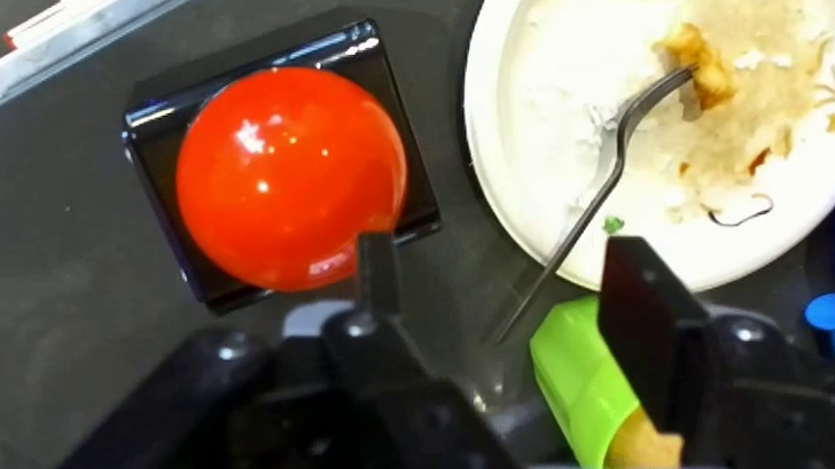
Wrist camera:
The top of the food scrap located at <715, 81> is 3 cm above the table.
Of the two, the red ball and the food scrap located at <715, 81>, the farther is the food scrap.
